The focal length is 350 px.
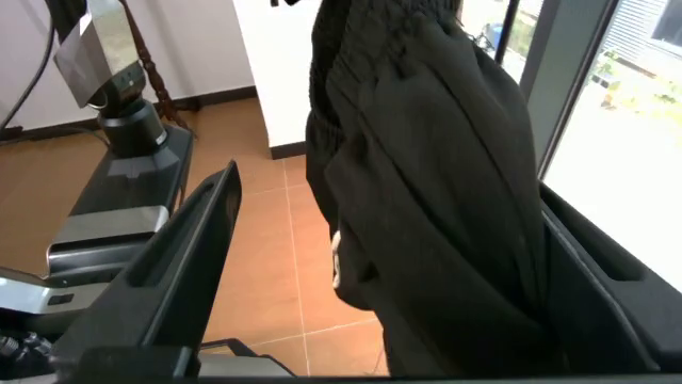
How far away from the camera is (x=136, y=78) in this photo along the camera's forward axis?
1.662 ft

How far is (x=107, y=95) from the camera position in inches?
18.89

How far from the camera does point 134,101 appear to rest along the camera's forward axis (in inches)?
20.67

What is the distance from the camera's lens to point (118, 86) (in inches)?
18.77

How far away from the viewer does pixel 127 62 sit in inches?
18.54
